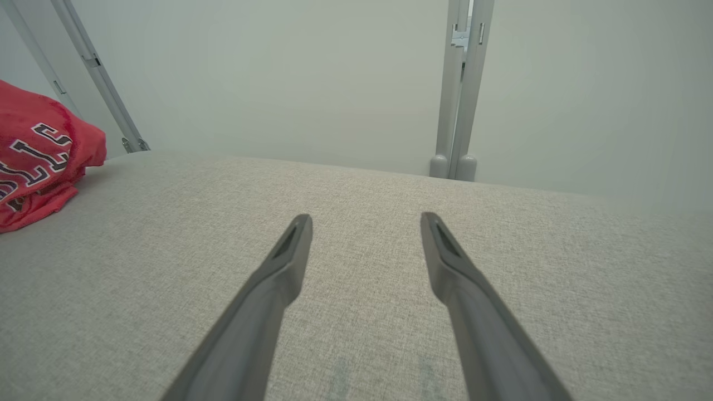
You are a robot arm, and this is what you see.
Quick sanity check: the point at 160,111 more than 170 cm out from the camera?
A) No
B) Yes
A) No
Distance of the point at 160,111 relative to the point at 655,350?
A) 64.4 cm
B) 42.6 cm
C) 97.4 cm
C) 97.4 cm
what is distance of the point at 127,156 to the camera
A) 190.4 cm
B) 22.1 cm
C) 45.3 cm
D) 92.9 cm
C) 45.3 cm
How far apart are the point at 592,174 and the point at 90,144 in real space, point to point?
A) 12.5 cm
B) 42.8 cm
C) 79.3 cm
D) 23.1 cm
C) 79.3 cm
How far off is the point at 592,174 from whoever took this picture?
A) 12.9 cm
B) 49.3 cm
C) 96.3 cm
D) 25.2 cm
B) 49.3 cm
